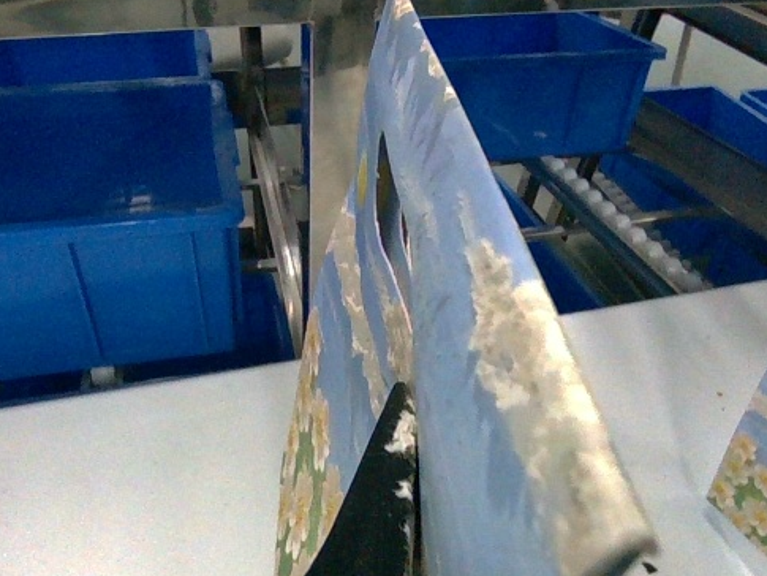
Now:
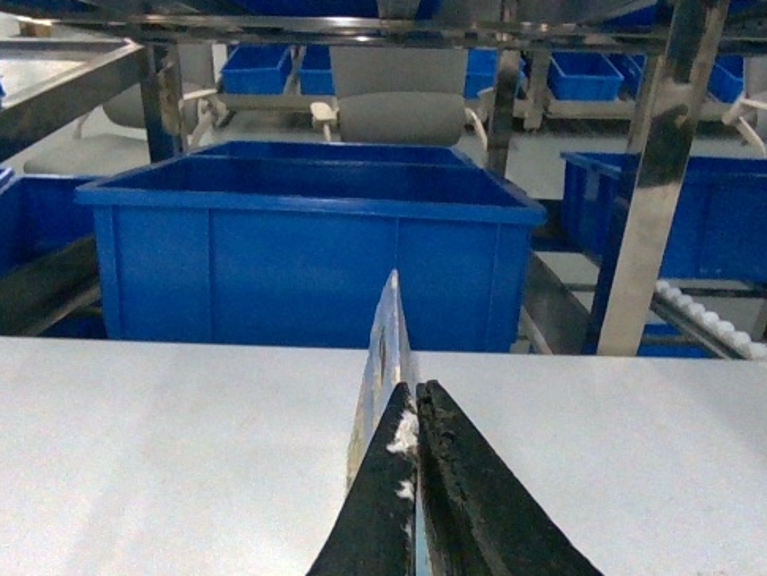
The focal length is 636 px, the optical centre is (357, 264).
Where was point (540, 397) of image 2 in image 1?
[246, 436]
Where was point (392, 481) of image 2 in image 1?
on the gripper
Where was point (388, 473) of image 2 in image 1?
on the gripper
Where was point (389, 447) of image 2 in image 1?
on the gripper
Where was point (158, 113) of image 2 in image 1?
out of view
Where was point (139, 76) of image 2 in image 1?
out of view
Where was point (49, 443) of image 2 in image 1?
out of view
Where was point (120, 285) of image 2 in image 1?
out of view
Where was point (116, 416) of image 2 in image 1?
out of view
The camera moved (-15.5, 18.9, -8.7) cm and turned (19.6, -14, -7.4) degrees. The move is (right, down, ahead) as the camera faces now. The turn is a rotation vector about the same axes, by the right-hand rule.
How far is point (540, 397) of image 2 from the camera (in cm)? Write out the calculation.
Match in image 1: (246, 436)
Lens distortion: small
Without the rotation = (246, 436) rotated by (-19.6, 14, 7.4) degrees = (358, 690)
Shift in y = 690 - 397 = 293 px
Pixels from centre = 690 - 264 = 426 px
Depth = (focal length * move down - pixels from centre * move ahead) / shift = (636 * 18.9 - 426 * (-8.7)) / 293 = (12020.4 - (-3706.2)) / 293 = 15726.6 / 293 = 53.7 cm
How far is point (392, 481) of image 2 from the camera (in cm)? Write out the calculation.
Match in image 1: it moves with the camera, so can't triangulate
Estimated depth ~ 7.7 cm
